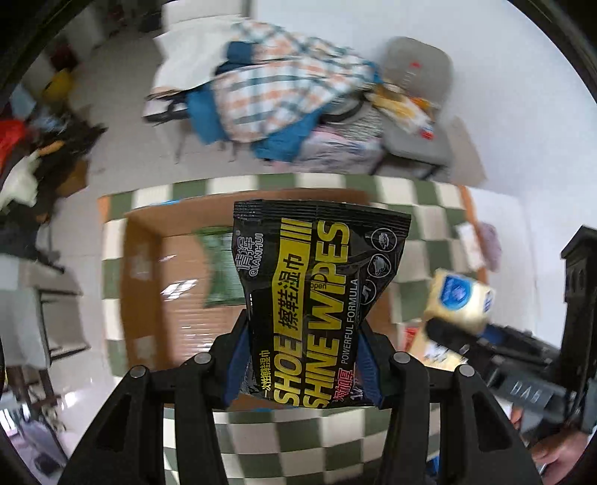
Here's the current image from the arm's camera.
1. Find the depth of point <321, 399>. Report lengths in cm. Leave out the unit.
11
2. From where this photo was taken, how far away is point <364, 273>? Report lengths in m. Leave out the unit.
0.10
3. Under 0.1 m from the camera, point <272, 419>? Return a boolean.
False
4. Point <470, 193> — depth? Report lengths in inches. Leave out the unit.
18
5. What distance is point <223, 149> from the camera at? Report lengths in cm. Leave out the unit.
116
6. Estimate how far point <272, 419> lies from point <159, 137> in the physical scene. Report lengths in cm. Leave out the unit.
156
